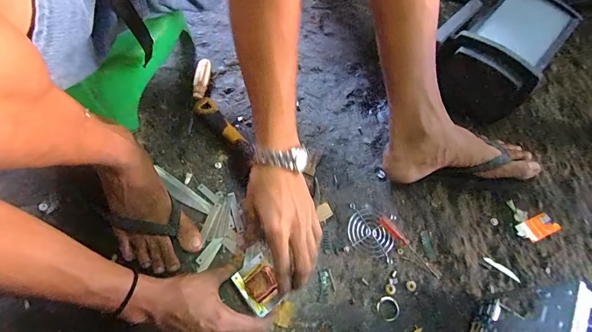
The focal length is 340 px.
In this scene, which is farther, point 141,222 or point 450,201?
point 450,201

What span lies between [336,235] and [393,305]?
0.126 meters

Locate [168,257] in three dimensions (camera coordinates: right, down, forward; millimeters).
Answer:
(-184, 131, 484)

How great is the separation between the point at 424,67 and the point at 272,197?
296mm

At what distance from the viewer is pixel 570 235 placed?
1.936ft

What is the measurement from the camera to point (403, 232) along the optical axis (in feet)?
1.815

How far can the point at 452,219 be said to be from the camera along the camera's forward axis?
0.582 meters

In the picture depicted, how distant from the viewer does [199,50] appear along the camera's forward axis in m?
0.662

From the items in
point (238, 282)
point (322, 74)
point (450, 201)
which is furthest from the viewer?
point (322, 74)

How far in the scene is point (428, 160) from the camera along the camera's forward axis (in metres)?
0.532

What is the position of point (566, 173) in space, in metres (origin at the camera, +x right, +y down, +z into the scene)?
(0.479, 0.012, 0.630)

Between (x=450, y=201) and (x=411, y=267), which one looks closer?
(x=411, y=267)

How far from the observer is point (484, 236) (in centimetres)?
57.8

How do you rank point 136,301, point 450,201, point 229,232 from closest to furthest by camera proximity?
point 136,301, point 229,232, point 450,201

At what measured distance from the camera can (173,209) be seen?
0.491 meters

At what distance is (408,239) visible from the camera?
551 millimetres

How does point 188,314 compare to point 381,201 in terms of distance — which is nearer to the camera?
point 188,314

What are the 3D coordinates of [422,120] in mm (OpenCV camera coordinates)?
(187, -69, 511)

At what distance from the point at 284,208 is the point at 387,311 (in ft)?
0.815

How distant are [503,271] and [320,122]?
37.6cm

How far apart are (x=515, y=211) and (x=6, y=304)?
0.797 m

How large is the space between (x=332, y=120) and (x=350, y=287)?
28.7 cm

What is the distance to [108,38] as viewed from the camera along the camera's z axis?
0.395 m
